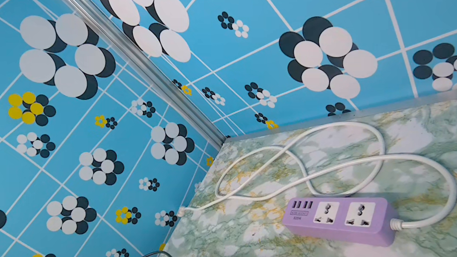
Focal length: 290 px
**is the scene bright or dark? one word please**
bright

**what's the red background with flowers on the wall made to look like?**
the background isn't red, it's blue with white lines that look like tiles.

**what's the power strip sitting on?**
a green and white marbled surface

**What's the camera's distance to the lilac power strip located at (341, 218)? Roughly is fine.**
386 mm

